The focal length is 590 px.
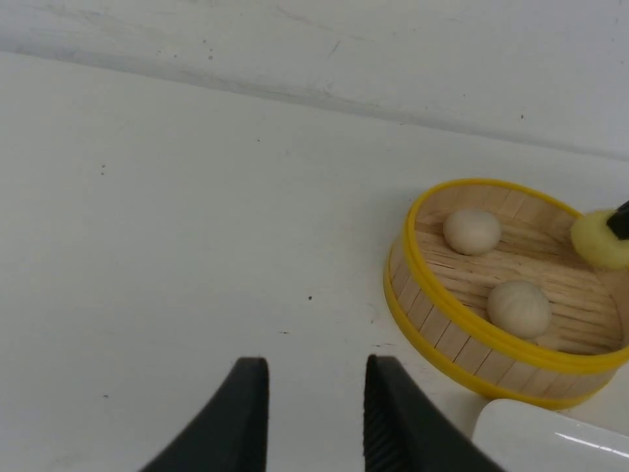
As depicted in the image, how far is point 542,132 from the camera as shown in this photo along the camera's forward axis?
2.629 ft

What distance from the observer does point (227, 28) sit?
68.3 centimetres

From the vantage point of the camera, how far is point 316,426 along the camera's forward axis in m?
0.422

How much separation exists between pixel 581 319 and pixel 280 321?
0.262 metres

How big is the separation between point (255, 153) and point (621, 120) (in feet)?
1.612

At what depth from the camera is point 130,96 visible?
0.667 m

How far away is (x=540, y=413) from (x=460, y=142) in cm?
38.9

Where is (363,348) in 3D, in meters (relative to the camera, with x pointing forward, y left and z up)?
(0.482, -0.040, -0.092)

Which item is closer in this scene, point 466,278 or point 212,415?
point 212,415

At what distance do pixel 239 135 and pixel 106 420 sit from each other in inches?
14.28

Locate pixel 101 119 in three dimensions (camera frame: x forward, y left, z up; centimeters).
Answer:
(62.4, 22.5, 12.3)

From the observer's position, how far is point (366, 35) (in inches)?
27.37

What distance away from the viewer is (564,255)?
0.584 meters

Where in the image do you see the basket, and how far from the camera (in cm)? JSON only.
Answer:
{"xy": [462, 341], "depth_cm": 46.1}

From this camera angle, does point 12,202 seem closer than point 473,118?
Yes

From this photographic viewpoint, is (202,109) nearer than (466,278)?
No

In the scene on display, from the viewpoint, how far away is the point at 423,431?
0.086m

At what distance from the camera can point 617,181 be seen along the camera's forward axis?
30.43 inches
